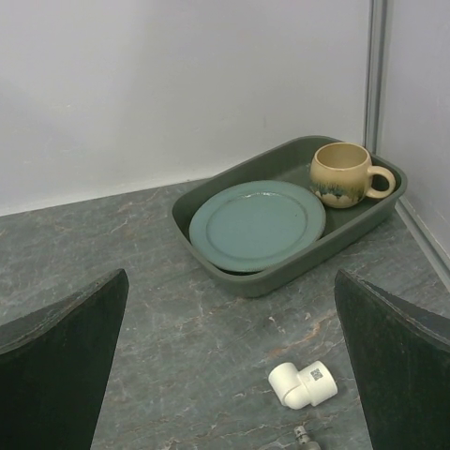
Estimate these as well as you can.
Ignore everything else; how wide is the glazed tan mug near (x=341, y=172)?
A: 2.0 inches
B: 4.9 inches
C: 3.2 inches
Answer: B
camera to the glazed tan mug near (x=341, y=172) distance pls
A: 22.1 inches
B: 31.3 inches
Answer: A
Given the round teal plate near (x=253, y=224) and the dark green rectangular tray near (x=287, y=163), return the one farther from the camera.
A: the round teal plate
B: the dark green rectangular tray
Answer: B
